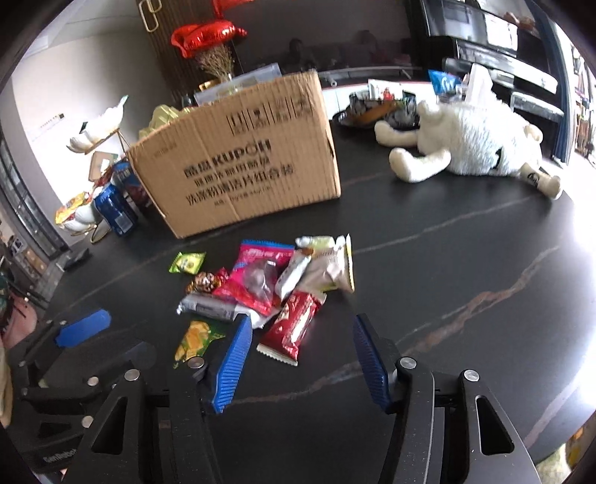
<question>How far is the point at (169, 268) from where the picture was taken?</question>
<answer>10.4 inches</answer>
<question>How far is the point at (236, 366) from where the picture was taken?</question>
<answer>3.5 inches</answer>
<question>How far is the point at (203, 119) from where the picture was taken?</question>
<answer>7.1 inches</answer>
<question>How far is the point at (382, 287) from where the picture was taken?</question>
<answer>7.2 inches</answer>
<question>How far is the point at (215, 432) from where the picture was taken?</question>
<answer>5.1 inches</answer>
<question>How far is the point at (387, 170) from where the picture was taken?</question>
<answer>11.5 inches</answer>
